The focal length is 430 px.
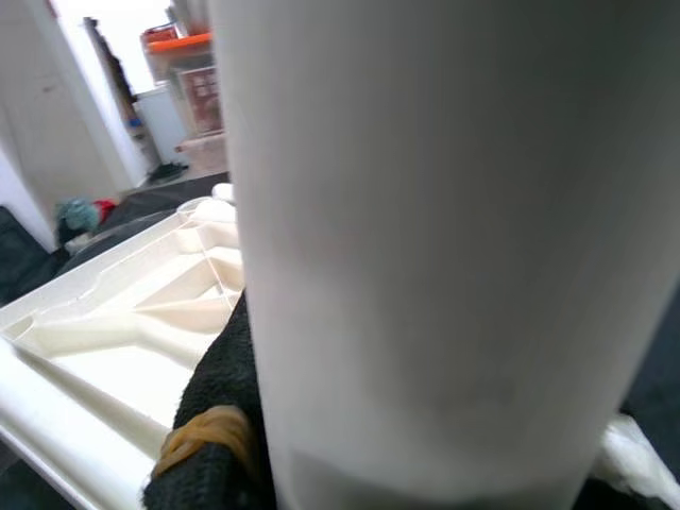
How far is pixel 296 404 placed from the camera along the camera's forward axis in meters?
0.065

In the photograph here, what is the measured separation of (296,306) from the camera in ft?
0.193

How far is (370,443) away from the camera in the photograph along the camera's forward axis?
64mm

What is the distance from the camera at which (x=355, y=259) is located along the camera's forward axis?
53 mm

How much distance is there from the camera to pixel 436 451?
6.3 centimetres

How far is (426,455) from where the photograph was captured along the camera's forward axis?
0.063m

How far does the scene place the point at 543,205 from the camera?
4.8cm

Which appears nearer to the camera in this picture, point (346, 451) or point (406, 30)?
point (406, 30)

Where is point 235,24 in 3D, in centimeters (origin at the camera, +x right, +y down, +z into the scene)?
(-1.3, -2.6, 5.1)

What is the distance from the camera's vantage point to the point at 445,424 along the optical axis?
0.061 meters

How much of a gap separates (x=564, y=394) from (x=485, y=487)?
0.065ft

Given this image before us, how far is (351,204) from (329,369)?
2.4 centimetres

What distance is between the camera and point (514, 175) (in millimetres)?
47

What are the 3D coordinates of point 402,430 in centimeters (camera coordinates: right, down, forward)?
(0.9, 2.7, 6.2)

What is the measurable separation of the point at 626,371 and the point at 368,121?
2.07 inches

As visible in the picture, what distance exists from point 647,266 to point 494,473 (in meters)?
0.037

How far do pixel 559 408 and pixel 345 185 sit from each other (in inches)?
1.71

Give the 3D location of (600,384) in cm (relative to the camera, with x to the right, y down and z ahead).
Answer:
(3.6, 1.9, 6.0)
